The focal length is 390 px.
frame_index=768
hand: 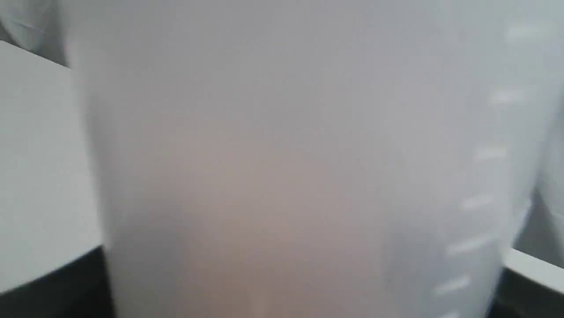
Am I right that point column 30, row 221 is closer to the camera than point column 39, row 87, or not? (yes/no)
yes

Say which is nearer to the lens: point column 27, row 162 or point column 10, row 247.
point column 10, row 247

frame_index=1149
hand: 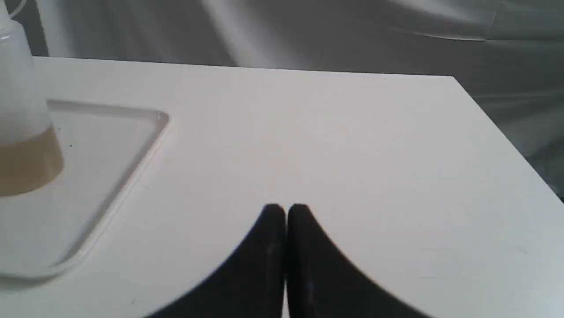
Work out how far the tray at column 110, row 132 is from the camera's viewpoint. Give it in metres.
roughly 0.459 m

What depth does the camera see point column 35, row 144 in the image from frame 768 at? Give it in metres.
roughly 0.409 m

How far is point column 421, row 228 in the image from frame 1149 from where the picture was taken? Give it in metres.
roughly 0.377 m

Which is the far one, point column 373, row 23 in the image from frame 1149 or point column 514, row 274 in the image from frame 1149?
point column 373, row 23 in the image from frame 1149

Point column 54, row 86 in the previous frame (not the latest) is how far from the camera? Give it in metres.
roughly 0.529 m

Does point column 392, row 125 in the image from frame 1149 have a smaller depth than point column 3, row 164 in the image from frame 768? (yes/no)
no

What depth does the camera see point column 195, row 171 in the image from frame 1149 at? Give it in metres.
roughly 0.416 m

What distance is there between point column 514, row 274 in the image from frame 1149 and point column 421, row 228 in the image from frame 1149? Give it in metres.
roughly 0.082 m

